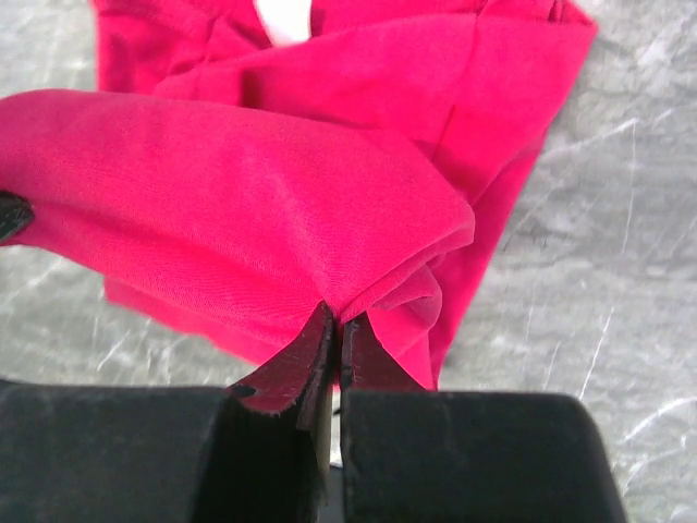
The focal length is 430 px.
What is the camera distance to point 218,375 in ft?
0.981

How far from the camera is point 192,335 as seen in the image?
289 millimetres

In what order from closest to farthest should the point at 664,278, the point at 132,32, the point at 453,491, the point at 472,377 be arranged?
the point at 453,491, the point at 132,32, the point at 664,278, the point at 472,377

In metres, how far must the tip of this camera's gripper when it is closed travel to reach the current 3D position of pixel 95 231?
0.094

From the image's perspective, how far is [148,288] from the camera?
0.509ft

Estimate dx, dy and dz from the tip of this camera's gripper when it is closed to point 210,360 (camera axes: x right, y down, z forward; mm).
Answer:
(-96, 51, 146)

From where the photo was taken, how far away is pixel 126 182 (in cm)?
14.3

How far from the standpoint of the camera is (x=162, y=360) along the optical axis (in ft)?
0.989

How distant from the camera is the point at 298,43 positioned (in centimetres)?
19.4

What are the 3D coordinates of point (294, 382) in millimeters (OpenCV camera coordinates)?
(-12, 23, 80)

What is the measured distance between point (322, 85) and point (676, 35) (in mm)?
161

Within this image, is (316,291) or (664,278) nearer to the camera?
(316,291)

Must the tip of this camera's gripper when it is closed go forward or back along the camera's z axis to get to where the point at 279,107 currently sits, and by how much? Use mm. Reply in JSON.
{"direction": "forward", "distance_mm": 62}

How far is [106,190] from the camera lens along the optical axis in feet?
0.471

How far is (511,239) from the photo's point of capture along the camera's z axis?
234 mm

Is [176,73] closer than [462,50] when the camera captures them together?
No

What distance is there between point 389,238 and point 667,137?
0.545 ft

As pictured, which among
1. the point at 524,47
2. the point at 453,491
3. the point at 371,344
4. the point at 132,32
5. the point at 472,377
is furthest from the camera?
the point at 472,377

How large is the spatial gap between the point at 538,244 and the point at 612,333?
72 millimetres

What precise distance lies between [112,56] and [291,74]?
97mm

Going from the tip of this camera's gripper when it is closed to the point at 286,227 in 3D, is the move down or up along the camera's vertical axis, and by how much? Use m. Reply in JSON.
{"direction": "up", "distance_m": 0.029}

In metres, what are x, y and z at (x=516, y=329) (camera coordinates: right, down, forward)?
(0.094, 0.042, 0.252)

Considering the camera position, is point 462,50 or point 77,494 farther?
point 462,50

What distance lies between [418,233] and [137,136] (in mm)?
100

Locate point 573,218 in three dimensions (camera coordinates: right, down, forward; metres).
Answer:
(0.114, -0.022, 0.225)

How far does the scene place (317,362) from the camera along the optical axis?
0.303 feet

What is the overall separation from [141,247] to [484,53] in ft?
0.523
